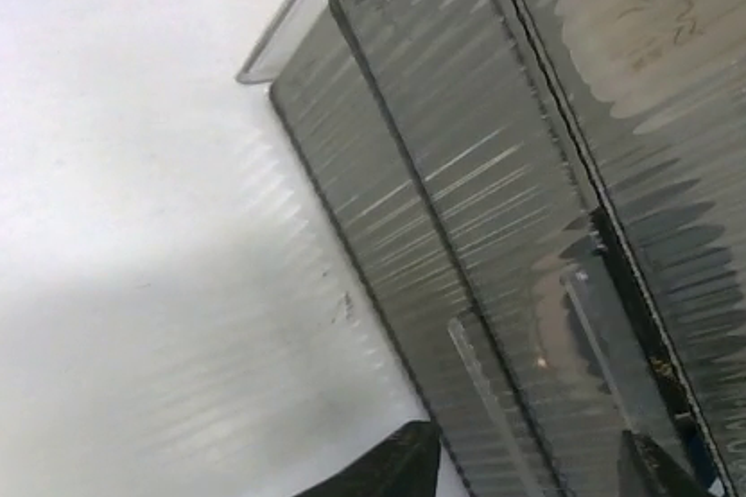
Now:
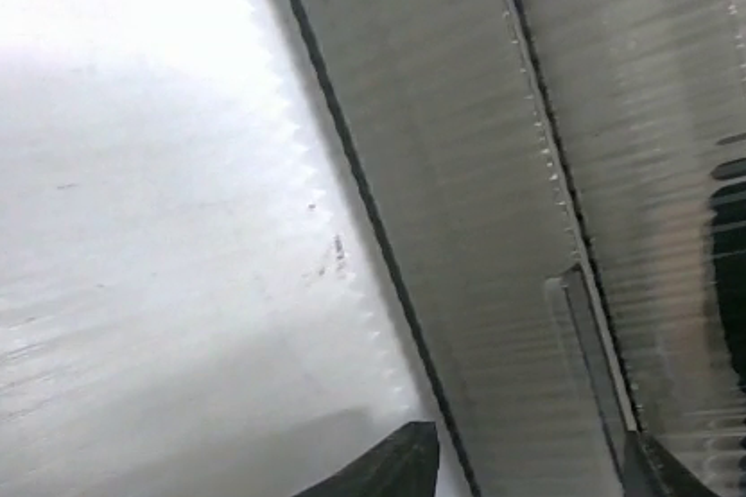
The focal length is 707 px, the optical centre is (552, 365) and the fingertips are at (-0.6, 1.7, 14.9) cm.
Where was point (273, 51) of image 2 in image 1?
[285, 172]
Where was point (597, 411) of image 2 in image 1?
[507, 420]
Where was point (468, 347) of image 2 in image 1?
[430, 371]
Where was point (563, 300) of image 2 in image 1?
[463, 335]
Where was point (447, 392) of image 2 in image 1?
[430, 406]
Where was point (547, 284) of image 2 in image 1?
[451, 322]
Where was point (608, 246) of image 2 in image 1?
[484, 294]
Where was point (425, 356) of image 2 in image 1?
[414, 379]
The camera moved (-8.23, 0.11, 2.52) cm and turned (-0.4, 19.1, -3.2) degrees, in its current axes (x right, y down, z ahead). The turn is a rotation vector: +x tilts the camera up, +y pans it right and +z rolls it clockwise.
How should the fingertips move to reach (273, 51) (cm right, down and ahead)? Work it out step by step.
Match in image 1: (285, 172)
Lens distortion: small
With the camera's turn undone = (285, 172) rotated by (0.4, -19.1, 3.2) degrees = (-22, 99)
Disparity in x = -22 - 273 = -295 px
Pixels from centre = -22 - 552 = -574 px
Depth = (focal length × move right - pixels from centre × move ahead) / disparity = (707 × (-8.23) - (-574) × 2.52) / (-295) = (-5818.61 - (-1446.48)) / (-295) = -4372.13 / (-295) = 14.8 cm
Right of the camera = (x - centre x) × depth / focal length = (273 - 552) × 14.8 / 707 = -5.8 cm
Down from the camera = (y - centre y) × depth / focal length = (51 - 365) × 14.8 / 707 = -6.6 cm
From the fingertips = (right, down, depth) - fingertips = (-5.8, -6.6, 14.8) - (-0.6, 1.7, 14.9) = (-5.2, -8.3, -0.1) cm
Would the fingertips close on that exact spot? no
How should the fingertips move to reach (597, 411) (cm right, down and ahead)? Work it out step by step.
Match in image 1: (507, 420)
Lens distortion: small
With the camera's turn undone = (507, 420) rotated by (0.4, -19.1, 3.2) degrees = (253, 410)
Disparity in x = 253 - 597 = -344 px
Pixels from centre = 253 - 552 = -299 px
Depth = (focal length × move right - pixels from centre × move ahead) / disparity = (707 × (-8.23) - (-299) × 2.52) / (-344) = (-5818.61 - (-753.48)) / (-344) = -5065.13 / (-344) = 14.7 cm
Right of the camera = (x - centre x) × depth / focal length = (597 - 552) × 14.7 / 707 = 0.9 cm
Down from the camera = (y - centre y) × depth / focal length = (411 - 365) × 14.7 / 707 = 1.0 cm
From the fingertips = (right, down, depth) - fingertips = (0.9, 1.0, 14.7) - (-0.6, 1.7, 14.9) = (1.5, -0.7, -0.2) cm
Would the fingertips close on that exact spot? yes
